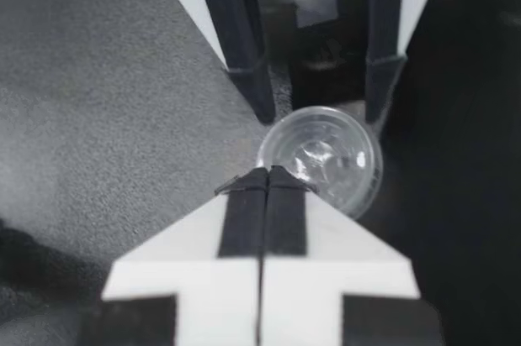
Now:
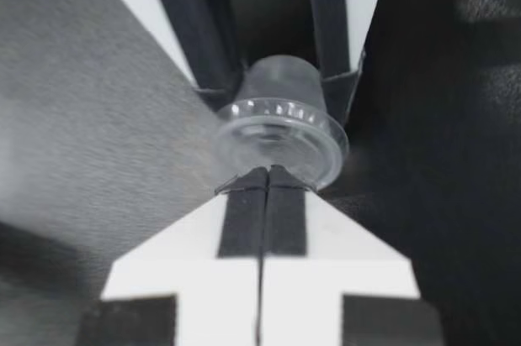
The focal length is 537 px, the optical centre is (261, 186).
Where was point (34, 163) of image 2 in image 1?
[65, 174]
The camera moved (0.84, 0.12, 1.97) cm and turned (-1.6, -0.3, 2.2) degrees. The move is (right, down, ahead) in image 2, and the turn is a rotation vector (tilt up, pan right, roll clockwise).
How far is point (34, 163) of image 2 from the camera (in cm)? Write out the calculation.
Match in image 1: (65, 174)
Lens distortion: small
Corrected for the turn = (65, 174) rotated by (1.6, 0.3, -2.2) degrees = (67, 166)
Disparity in x = 67 − 34 = 33 px
Pixels from centre = 67 − 261 = -194 px
Depth = (focal length × move right − pixels from centre × move ahead) / disparity = (537 × 0.84 − (-194) × 1.97) / 33 = (451.08 − (-382.18)) / 33 = 833.26 / 33 = 25.3 cm
